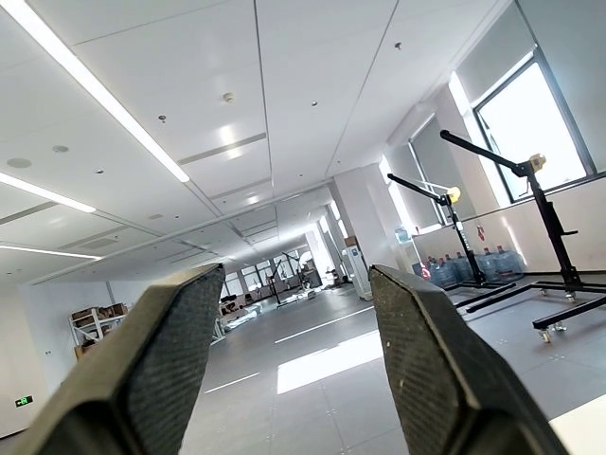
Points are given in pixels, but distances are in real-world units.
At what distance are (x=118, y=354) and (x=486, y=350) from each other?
72 millimetres

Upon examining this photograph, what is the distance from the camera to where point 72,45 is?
159.6cm

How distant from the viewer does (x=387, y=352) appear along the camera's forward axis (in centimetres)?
8.5

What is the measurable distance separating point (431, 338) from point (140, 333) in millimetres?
60

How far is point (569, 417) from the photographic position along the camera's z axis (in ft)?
1.447

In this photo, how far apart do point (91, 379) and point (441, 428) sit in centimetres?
6.7

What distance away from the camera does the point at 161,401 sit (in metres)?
0.063

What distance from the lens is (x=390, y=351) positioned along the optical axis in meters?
0.083

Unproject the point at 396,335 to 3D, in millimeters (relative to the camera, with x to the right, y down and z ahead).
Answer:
(25, 24, 78)

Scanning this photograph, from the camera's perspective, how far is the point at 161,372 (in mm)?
62

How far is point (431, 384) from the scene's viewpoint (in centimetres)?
6.1

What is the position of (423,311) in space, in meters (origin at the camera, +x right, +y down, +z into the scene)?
(0.027, 0.014, 0.065)

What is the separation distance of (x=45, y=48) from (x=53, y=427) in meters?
2.297

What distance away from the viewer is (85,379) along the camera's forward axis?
0.051m

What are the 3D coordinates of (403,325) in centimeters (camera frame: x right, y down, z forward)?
(2.6, 2.0, 7.3)

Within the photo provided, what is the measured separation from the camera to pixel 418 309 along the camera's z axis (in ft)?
0.216
